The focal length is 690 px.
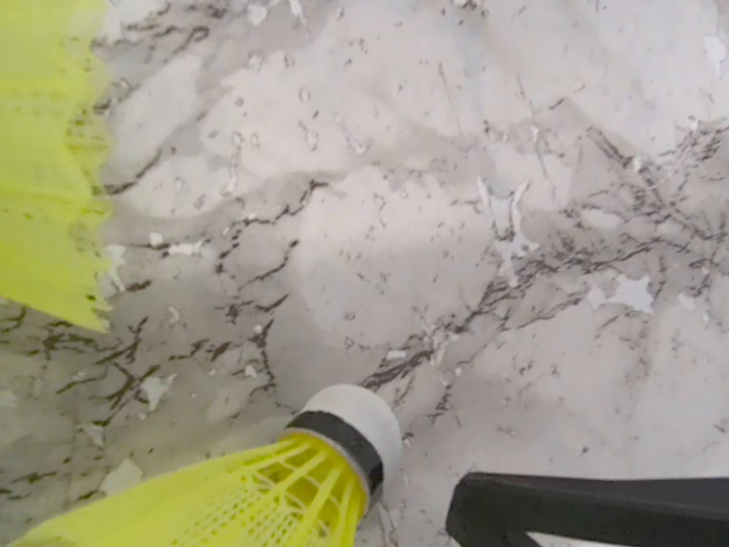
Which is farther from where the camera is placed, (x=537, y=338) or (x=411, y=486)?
(x=537, y=338)

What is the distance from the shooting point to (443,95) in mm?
207

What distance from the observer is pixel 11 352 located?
5.28 inches

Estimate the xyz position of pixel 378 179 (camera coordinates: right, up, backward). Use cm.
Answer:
(0.3, 2.3, -19.0)

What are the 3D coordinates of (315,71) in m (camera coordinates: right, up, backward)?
(-0.013, 0.047, -0.184)

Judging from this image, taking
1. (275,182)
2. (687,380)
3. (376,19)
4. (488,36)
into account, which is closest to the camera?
(275,182)

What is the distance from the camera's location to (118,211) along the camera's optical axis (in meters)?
0.151

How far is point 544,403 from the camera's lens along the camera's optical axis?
0.213m

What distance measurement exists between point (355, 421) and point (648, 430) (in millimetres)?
139

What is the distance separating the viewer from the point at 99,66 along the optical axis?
15.3 centimetres

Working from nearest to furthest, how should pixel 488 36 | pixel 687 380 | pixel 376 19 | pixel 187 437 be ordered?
pixel 187 437
pixel 376 19
pixel 488 36
pixel 687 380

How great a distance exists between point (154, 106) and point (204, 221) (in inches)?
1.02

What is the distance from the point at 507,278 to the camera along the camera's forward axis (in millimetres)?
211

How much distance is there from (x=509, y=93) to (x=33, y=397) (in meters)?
0.159

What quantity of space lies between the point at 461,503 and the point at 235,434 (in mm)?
53

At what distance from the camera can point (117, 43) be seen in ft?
0.513

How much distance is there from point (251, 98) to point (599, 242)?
0.126 metres

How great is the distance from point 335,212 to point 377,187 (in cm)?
1.5

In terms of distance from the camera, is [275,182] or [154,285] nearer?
[154,285]

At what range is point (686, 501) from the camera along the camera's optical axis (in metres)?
0.131

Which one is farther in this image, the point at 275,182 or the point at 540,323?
the point at 540,323

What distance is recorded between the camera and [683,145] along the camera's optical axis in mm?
269

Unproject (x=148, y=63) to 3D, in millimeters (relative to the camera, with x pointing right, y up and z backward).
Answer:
(-49, 43, -160)
